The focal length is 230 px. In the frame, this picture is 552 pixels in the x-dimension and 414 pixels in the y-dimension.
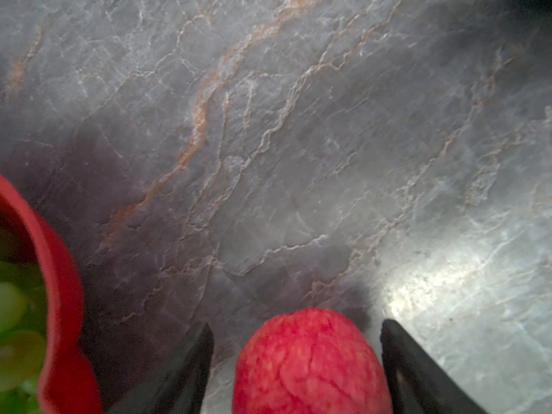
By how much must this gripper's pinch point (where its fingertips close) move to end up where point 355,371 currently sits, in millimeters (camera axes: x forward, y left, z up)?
(-26, -19, 3)

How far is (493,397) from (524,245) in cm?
6.4

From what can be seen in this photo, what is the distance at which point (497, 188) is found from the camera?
9.8 cm

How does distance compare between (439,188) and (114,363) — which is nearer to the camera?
(439,188)

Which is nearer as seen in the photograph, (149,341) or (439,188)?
(439,188)

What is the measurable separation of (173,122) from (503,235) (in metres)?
0.164

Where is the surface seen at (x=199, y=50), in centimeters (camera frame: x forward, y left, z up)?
(12.0, 3.9, 7.5)

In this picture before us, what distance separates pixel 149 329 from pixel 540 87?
0.699 feet

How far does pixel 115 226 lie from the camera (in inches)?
5.00

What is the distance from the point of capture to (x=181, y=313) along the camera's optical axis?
12.1 cm

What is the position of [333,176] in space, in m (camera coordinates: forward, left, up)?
(0.109, -0.028, 0.014)

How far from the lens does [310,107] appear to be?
111mm

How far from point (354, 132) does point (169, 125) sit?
9.3 cm

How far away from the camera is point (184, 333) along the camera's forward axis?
4.76 inches

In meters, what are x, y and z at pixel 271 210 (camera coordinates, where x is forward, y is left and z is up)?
(0.114, 0.002, -0.001)

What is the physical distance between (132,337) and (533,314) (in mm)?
190

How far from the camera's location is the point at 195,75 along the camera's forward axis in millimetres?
120

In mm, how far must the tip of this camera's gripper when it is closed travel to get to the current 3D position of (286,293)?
20

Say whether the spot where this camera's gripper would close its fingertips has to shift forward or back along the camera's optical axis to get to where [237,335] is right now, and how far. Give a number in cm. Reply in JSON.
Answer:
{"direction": "forward", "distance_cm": 2.1}

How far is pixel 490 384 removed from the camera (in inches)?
3.86

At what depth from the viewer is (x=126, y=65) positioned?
4.97 inches

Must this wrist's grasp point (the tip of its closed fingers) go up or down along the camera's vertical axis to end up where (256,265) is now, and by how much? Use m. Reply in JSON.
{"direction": "up", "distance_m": 0.023}

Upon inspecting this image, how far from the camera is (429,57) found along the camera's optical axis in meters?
0.102

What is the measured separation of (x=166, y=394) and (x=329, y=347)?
50 millimetres
